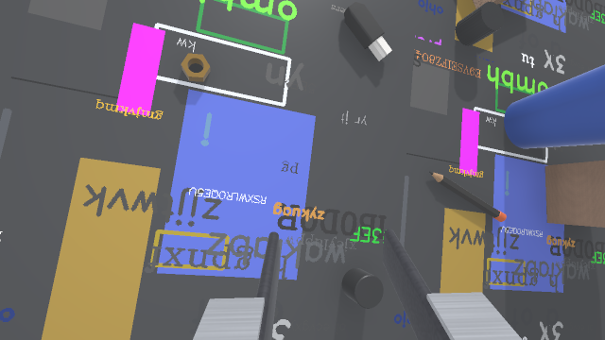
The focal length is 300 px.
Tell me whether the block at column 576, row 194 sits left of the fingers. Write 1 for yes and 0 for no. 0
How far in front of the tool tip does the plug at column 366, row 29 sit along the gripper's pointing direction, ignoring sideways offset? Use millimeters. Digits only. 157
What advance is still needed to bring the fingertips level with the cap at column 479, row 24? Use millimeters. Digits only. 181
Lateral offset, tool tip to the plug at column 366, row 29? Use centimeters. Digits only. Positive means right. 4.0
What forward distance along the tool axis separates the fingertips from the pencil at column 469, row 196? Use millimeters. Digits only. 140
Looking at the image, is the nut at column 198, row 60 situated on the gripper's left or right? left
